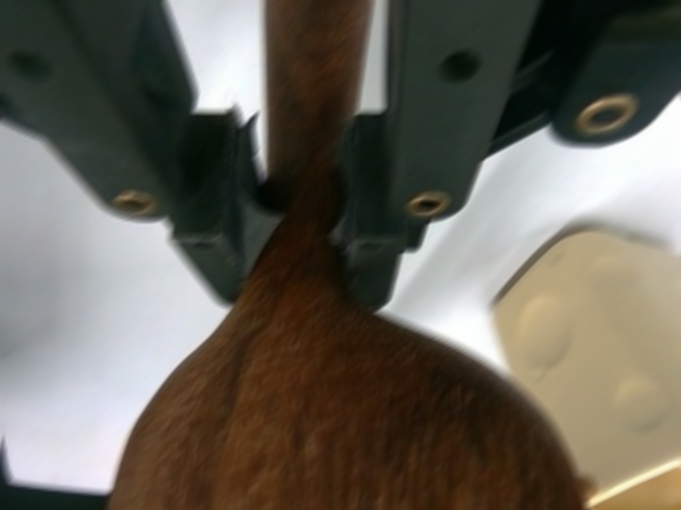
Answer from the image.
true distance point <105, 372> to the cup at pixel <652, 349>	29.4 cm
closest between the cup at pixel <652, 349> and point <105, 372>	the cup at pixel <652, 349>
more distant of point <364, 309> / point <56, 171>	point <56, 171>
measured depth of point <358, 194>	8.1 cm
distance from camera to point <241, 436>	7.6 cm
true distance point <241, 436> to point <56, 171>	16.1 cm
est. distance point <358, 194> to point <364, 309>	2.3 cm
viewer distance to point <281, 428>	7.5 cm
